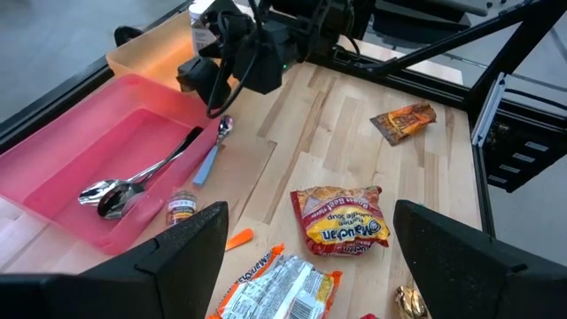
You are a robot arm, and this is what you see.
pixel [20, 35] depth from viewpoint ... 206.0 centimetres
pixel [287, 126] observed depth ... 54.5 centimetres
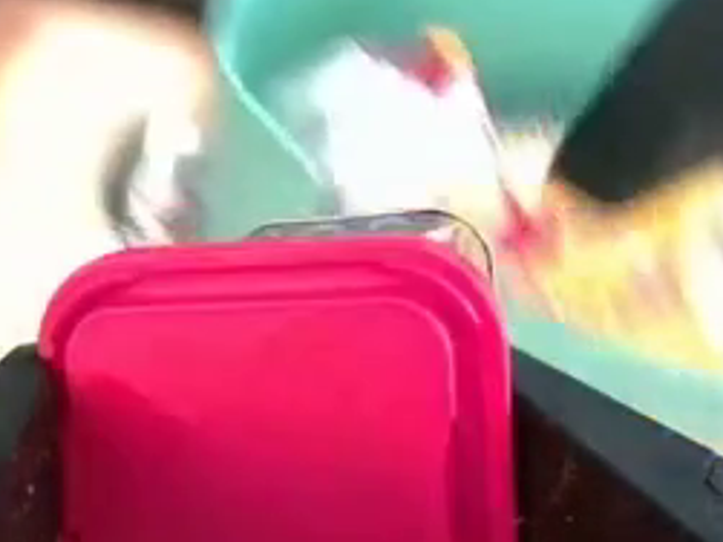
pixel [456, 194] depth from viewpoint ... 33.9 centimetres
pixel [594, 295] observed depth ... 36.9 centimetres
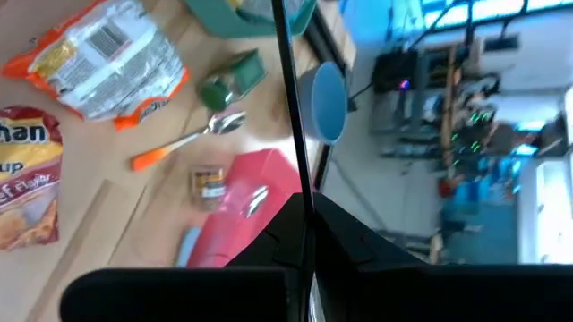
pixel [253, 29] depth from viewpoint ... 35.0 centimetres
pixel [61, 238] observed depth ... 26.1 centimetres
